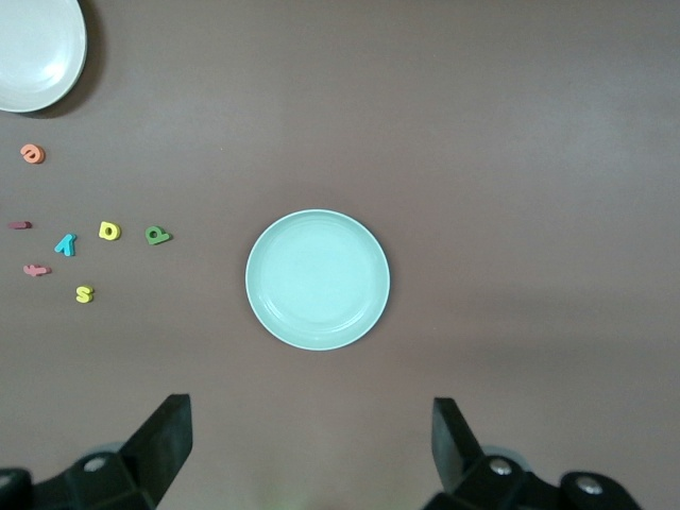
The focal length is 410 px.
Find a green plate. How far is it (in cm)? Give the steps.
Pixel: (318, 278)
Edge pixels: (244, 279), (390, 279)
Size in the image = 390 − 244 = 146 px
Real size ≈ 20.1 cm
Depth = focal length × real size ÷ size in the image = 410 × 20.1 ÷ 146 = 56.4 cm
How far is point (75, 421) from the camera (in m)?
0.65
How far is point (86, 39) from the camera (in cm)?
53.4
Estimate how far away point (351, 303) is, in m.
0.59
